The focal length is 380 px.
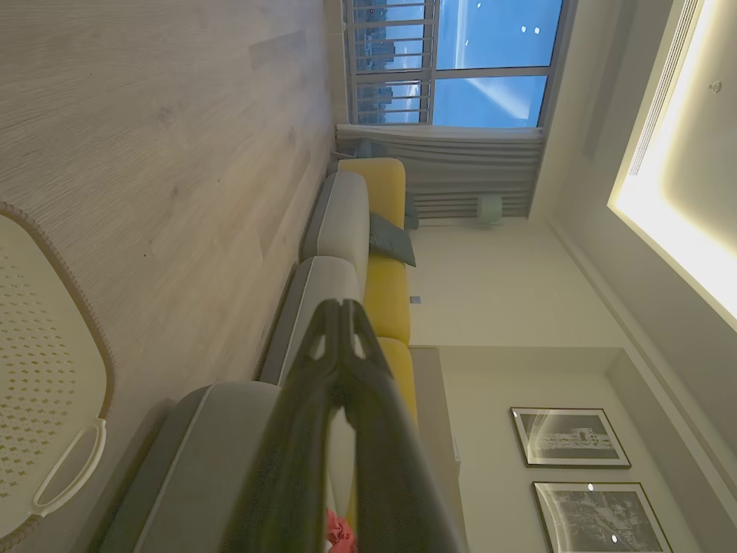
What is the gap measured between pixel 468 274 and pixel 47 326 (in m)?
3.374

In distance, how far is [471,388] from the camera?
114.25 inches

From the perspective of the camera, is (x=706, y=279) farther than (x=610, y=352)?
No

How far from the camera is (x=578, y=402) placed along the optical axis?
283.4cm

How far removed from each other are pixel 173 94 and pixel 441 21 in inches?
137.54

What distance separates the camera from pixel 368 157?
12.123ft

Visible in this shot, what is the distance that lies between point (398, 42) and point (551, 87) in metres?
1.558

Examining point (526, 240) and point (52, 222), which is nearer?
point (52, 222)

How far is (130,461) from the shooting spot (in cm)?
72.2

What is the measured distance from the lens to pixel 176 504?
615 millimetres

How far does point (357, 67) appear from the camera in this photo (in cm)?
376.9

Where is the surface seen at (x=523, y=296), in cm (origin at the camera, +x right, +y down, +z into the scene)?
(132.0, 17.3, 328.3)

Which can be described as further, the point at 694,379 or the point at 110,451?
the point at 694,379

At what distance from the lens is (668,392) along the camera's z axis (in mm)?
2561

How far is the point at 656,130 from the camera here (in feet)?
9.732

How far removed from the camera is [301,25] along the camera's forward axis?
7.387 feet

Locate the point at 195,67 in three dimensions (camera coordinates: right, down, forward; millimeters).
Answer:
(-472, -569, 968)

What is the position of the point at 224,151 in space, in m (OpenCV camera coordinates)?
(-0.464, -0.402, 1.167)

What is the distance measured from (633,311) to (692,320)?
0.529m

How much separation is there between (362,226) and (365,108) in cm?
211.2

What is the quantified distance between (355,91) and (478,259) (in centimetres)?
217.2

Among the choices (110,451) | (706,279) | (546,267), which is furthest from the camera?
(546,267)

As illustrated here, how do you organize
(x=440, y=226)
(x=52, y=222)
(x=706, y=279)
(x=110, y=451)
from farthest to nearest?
(x=440, y=226)
(x=706, y=279)
(x=110, y=451)
(x=52, y=222)
